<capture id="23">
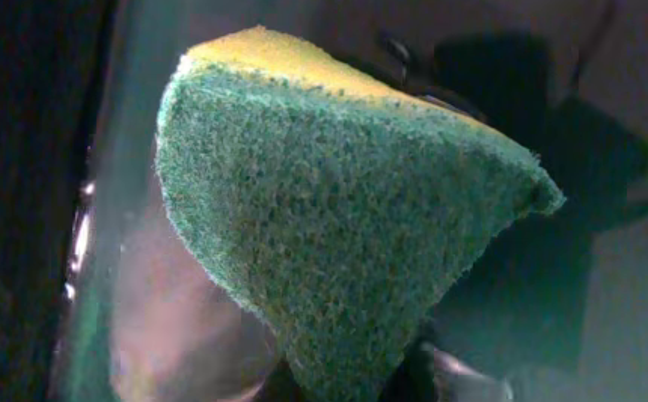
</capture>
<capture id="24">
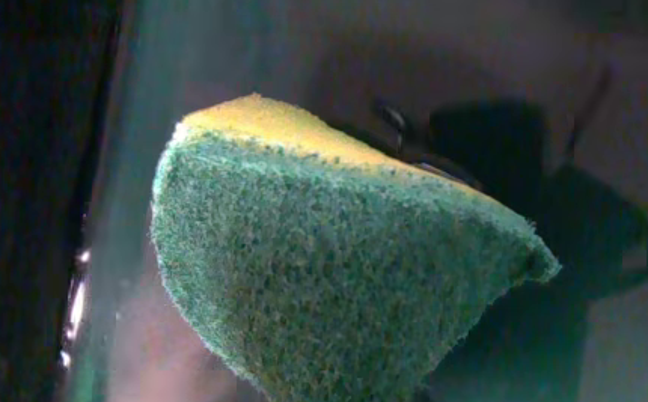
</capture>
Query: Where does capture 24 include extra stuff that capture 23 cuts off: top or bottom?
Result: top
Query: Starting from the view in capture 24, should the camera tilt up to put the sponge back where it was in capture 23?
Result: no
